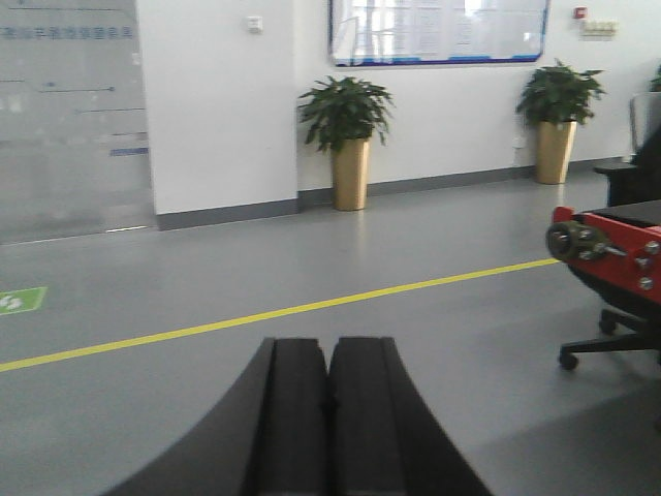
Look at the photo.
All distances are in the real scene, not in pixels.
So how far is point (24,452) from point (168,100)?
Around 242 centimetres.
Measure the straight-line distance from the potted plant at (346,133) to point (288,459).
Around 365 centimetres.
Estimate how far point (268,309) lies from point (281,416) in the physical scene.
Around 215 centimetres.
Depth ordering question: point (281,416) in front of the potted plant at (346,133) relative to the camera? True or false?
True.
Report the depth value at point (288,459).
Around 9 centimetres.
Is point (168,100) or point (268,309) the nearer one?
Point (268,309).
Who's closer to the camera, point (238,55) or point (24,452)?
Point (24,452).
